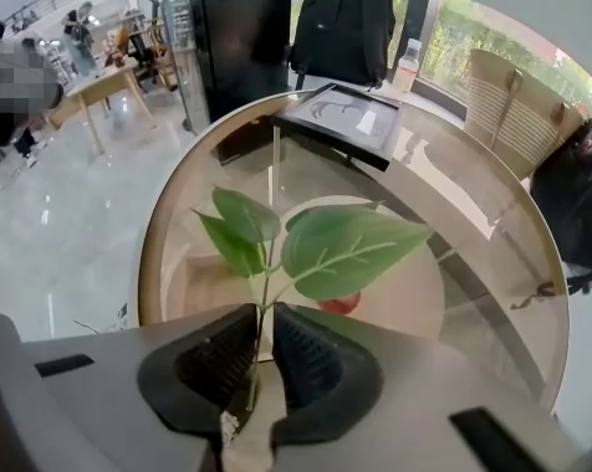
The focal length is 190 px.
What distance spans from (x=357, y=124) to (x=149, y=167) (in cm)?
103.9

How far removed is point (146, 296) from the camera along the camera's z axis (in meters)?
0.116

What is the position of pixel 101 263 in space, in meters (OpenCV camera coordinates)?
(-0.741, 0.139, 0.511)

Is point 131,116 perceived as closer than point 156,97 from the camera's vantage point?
Yes

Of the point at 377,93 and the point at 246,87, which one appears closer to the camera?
the point at 377,93

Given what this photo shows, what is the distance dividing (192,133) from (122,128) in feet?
2.421

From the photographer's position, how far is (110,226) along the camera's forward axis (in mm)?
588

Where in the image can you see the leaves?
(348, 244)

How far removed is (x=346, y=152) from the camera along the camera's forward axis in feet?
0.666

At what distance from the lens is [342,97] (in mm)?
274

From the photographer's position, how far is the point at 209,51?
0.399 meters

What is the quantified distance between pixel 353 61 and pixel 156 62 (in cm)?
247.1

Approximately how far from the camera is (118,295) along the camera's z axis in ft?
1.581

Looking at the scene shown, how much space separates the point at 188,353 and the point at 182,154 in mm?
205

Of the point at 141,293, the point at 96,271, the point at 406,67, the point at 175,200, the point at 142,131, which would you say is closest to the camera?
the point at 141,293

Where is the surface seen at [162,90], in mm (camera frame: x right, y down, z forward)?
(-1401, -1558, 1351)

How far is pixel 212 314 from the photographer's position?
0.295 ft

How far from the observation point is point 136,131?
94.0 centimetres

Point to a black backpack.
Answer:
(341, 16)
